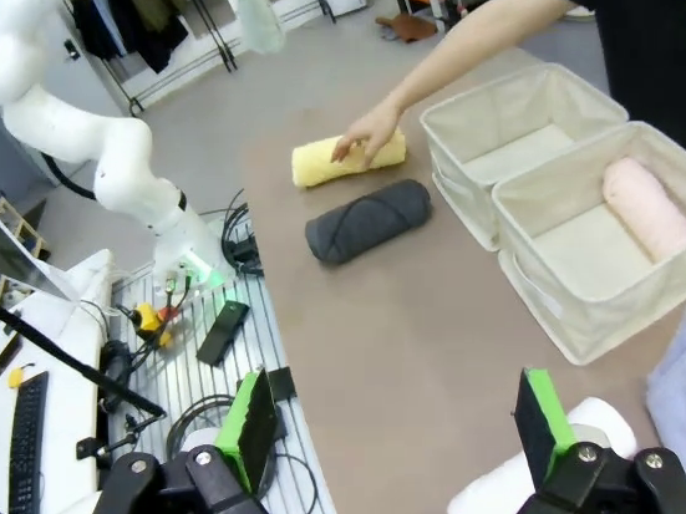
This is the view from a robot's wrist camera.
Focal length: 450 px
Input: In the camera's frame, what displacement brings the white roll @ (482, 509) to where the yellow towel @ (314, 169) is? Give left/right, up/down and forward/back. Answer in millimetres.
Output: left 236 / up 423 / forward 456
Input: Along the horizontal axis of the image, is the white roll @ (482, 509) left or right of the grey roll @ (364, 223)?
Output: right
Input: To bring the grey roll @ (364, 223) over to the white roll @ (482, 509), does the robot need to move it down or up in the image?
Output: down
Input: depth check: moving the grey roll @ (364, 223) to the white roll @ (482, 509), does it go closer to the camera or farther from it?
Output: closer
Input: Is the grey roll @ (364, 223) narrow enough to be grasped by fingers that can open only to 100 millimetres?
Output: Yes
